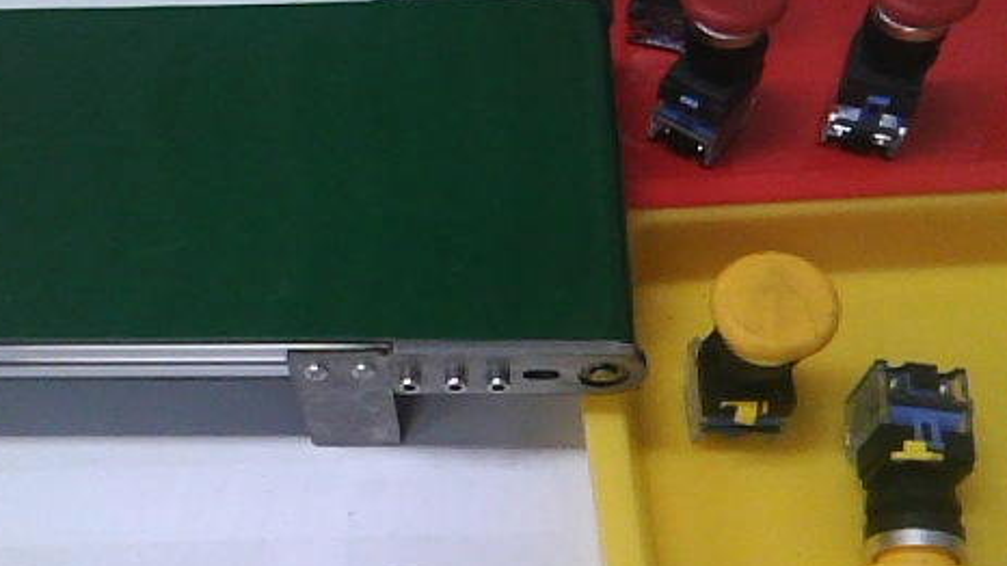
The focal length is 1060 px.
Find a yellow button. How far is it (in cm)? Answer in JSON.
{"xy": [774, 307], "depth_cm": 32.5}
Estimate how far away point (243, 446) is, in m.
0.406
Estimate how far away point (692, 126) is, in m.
0.430
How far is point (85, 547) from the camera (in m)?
0.391
